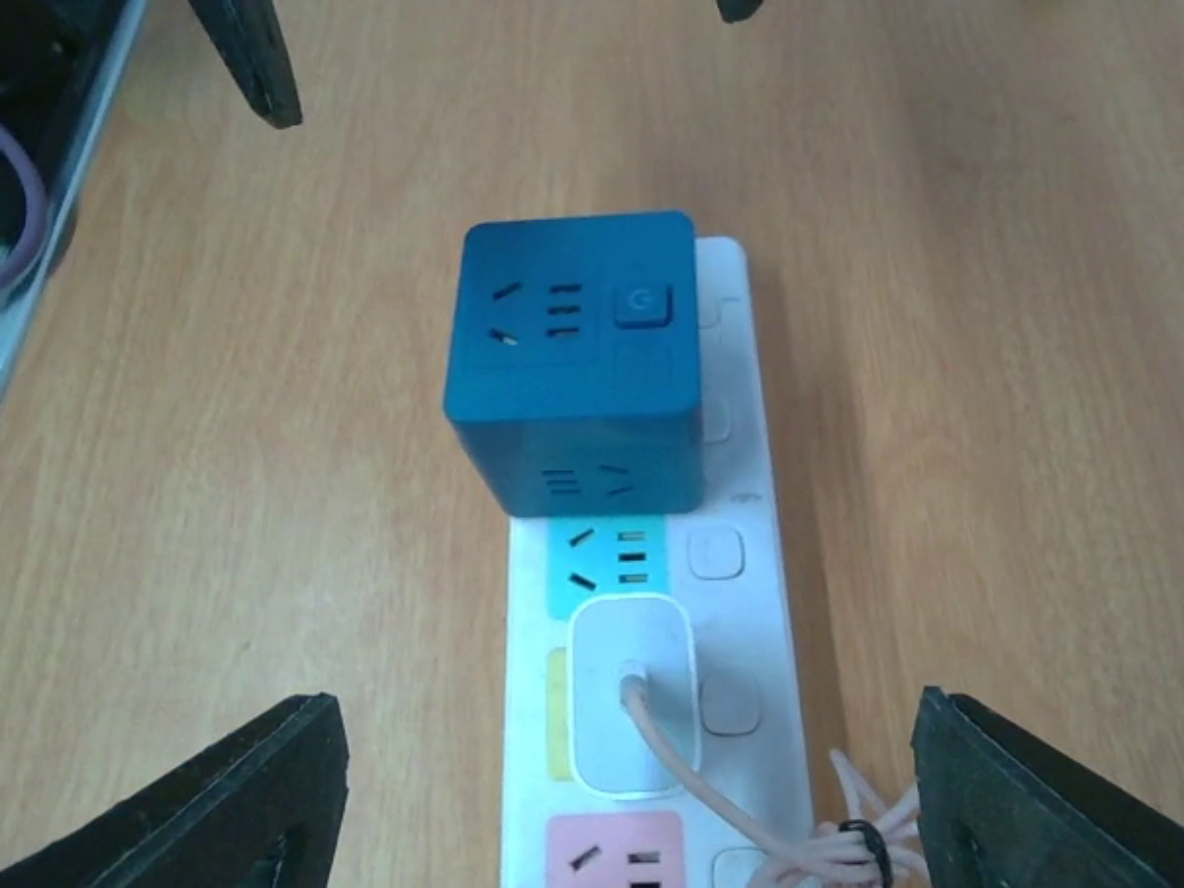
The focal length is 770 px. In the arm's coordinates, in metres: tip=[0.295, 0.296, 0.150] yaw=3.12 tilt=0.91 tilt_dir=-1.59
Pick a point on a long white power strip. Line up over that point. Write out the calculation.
Long white power strip: at (638, 863)
Where the gripper would land: (629, 779)
Offset right in the image: about 0.002 m
Offset up in the image: about -0.016 m
Image right, in the arm's axes = (cos(yaw), sin(yaw)) = (cos(3.12), sin(3.12)) = (-1.000, 0.022)
Image up, in the arm's axes = (-sin(yaw), cos(yaw)) = (-0.022, -1.000)
Move = offset right * image right + offset up * image up = 0.002 * (-1.000, 0.022) + (-0.016) * (-0.022, -1.000) = (-0.002, 0.016) m
Target = tip + move = (0.295, 0.296) + (-0.002, 0.016) = (0.293, 0.312) m
Length of the move = sqrt((-0.002)^2 + 0.016^2) = 0.016 m
Lined up to begin with (within 0.02 m)? 0.016 < 0.02, so yes
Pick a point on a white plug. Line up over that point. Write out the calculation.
White plug: at (624, 636)
Where the gripper would land: (629, 779)
Offset right in the image: about -0.001 m
Offset up in the image: about 0.030 m
Image right, in the arm's axes = (cos(yaw), sin(yaw)) = (cos(3.12), sin(3.12)) = (-1.000, 0.022)
Image up, in the arm's axes = (-sin(yaw), cos(yaw)) = (-0.022, -1.000)
Move = offset right * image right + offset up * image up = -0.001 * (-1.000, 0.022) + 0.030 * (-0.022, -1.000) = (0.000, -0.030) m
Target = tip + move = (0.295, 0.296) + (0.000, -0.030) = (0.295, 0.266) m
Length of the move = sqrt(0.000^2 + (-0.030)^2) = 0.030 m
Lined up to begin with (within 0.02 m)? 0.030 >= 0.02, so no
